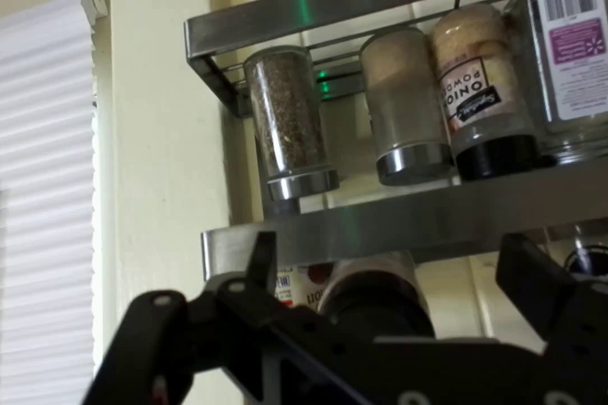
> Looking at this picture, how long is the jar seen at (278, 66)?
It's 8.9 cm long.
> How far is the blind seen at (18, 65) from the jar seen at (278, 66)?
About 39.5 cm, straight-line.
> Distance of the jar seen at (278, 66) from the lens?
Roughly 24.3 cm from the viewpoint.
